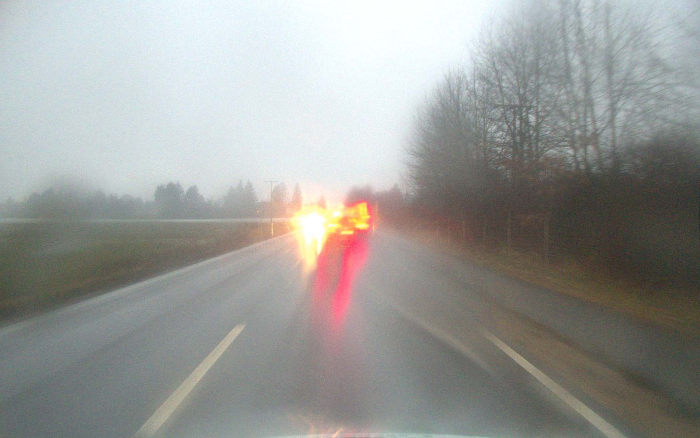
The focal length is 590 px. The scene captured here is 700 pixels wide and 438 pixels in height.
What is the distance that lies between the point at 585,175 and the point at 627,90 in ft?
11.9

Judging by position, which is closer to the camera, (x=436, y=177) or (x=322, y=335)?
(x=322, y=335)

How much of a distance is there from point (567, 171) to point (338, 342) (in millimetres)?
15729

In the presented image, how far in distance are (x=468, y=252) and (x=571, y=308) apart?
675 inches

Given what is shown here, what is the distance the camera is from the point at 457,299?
1106 cm

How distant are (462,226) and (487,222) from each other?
7.03 meters

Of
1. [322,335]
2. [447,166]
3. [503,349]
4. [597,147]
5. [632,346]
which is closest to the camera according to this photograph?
[503,349]

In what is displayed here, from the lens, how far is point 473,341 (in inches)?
291

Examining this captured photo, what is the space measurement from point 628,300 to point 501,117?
53.8 ft

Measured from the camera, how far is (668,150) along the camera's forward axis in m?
14.8

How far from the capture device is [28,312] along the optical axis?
1072cm

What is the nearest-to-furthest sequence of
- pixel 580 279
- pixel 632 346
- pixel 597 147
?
pixel 632 346 < pixel 580 279 < pixel 597 147

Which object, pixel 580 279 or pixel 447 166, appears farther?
pixel 447 166

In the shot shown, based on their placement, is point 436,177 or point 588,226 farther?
point 436,177

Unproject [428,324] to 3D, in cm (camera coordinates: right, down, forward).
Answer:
(104, 148, 837)

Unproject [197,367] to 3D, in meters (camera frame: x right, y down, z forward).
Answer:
(-1.59, 1.46, 5.93)

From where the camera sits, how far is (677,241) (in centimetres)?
1614

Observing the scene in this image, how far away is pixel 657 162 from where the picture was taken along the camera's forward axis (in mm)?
14937

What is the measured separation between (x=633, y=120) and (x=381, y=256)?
1105cm

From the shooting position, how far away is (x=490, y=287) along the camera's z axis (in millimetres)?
12808

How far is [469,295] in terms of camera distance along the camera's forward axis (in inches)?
491

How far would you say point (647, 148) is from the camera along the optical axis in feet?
49.7

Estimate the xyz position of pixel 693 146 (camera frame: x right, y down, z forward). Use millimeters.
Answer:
(8295, -1609, 14462)
